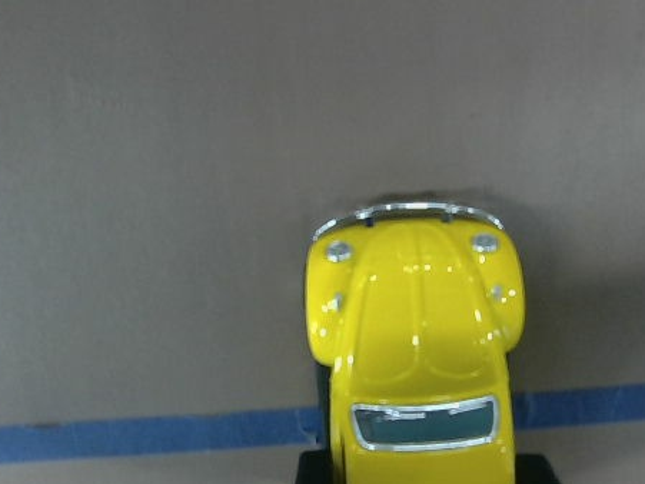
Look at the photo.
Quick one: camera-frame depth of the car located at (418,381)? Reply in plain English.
Estimated at 5.1 inches.
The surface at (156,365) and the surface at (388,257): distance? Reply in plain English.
That's roughly 2.5 inches.
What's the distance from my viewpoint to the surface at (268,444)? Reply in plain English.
Depth: 6.5 inches.
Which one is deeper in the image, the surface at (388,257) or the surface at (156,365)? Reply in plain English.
My answer is the surface at (156,365).
